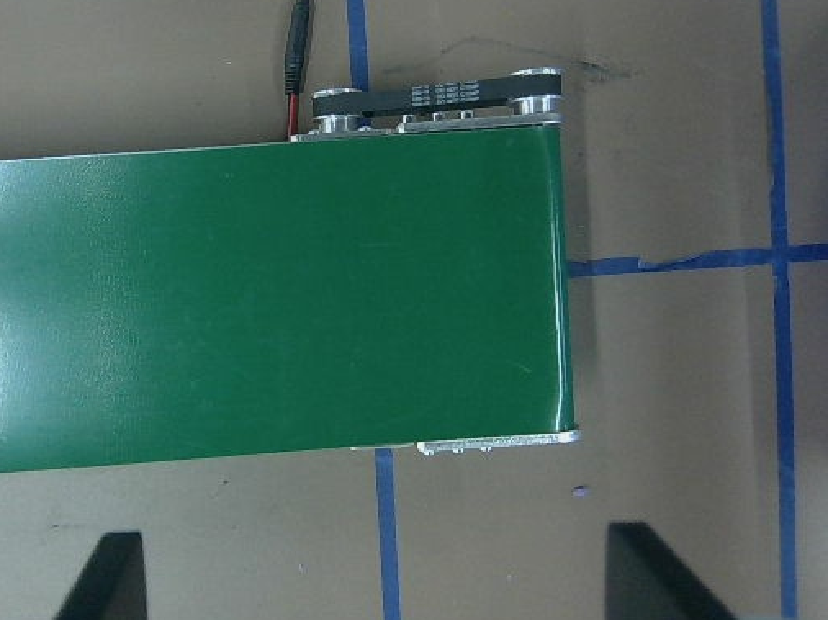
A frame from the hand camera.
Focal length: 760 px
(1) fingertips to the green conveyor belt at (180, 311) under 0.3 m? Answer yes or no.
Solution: yes
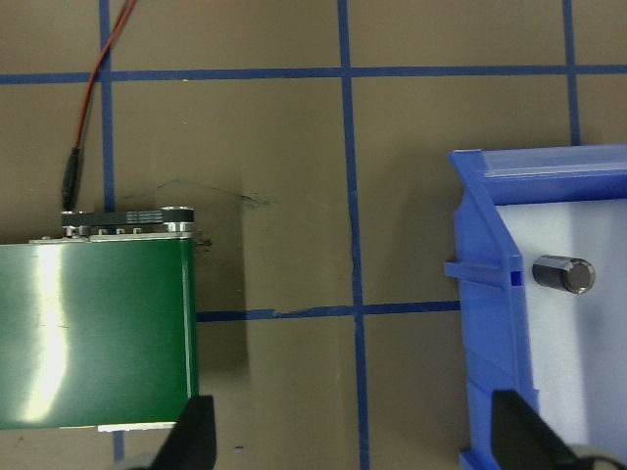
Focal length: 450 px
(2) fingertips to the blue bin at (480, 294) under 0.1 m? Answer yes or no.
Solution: no
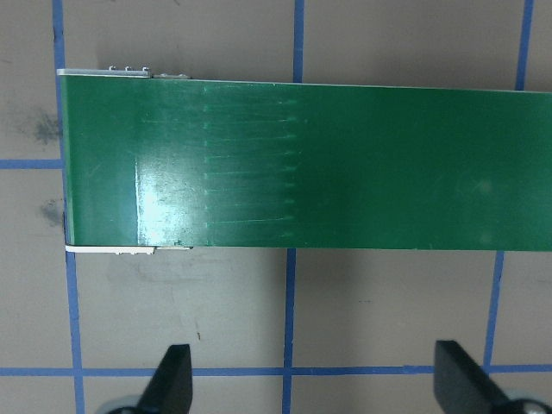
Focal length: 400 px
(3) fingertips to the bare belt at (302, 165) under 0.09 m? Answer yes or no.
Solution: no
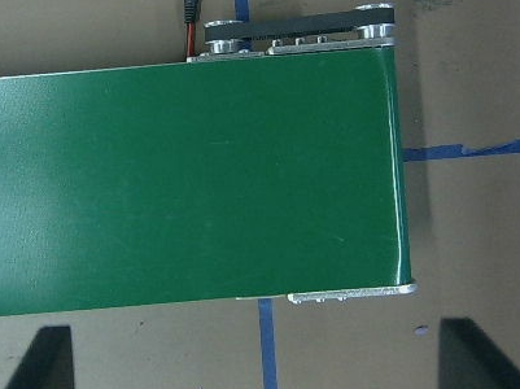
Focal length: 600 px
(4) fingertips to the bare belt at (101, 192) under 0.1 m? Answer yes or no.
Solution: no
